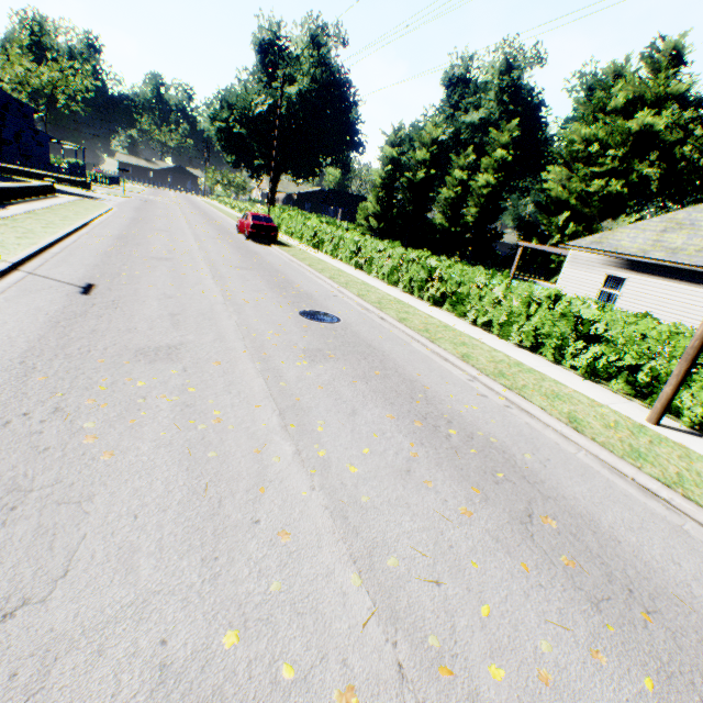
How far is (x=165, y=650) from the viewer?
2.07 m

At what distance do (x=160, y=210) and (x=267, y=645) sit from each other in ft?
113

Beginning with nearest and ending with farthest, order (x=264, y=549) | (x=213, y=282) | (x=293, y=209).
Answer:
(x=264, y=549), (x=213, y=282), (x=293, y=209)

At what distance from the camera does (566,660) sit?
8.09 ft

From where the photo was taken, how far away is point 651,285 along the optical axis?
49.0 ft

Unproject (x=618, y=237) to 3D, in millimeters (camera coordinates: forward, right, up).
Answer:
(16531, 12579, 5347)

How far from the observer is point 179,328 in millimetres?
6641

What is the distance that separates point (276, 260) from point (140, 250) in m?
5.78

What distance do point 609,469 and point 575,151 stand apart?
47.3 metres

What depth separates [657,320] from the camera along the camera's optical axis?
7.91 meters

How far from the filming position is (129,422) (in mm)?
3895

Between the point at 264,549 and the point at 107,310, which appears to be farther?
the point at 107,310

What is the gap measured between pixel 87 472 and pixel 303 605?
226cm

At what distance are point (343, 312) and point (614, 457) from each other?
7.05 meters

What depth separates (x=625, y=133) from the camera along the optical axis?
118ft

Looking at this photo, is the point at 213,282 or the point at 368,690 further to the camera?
the point at 213,282

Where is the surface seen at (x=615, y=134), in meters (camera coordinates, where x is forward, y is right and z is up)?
(36.19, 27.20, 22.33)

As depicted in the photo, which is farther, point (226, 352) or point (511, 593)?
point (226, 352)

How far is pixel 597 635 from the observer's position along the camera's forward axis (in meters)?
2.68

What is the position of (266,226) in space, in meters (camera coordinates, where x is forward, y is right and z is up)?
(21.41, -5.18, 7.59)

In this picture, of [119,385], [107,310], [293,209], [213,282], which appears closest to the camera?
[119,385]

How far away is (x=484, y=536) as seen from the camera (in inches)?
133

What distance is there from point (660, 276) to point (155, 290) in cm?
1878
